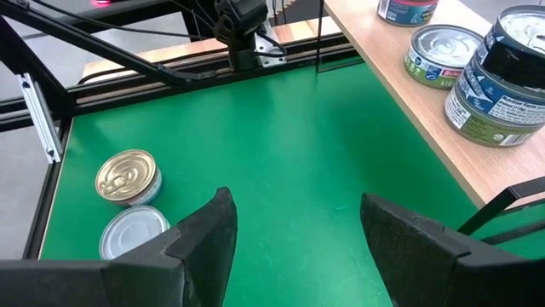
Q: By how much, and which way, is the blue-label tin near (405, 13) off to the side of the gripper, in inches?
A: 7 inches right to line up with the blue-label tin near (405, 13).
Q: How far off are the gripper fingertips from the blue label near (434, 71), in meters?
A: The gap is 0.28 meters.
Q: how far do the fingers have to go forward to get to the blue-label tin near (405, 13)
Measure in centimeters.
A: 33 centimeters more.
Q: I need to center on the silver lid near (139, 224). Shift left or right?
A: That's left.
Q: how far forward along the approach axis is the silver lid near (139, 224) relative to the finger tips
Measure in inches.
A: Looks like 8 inches.
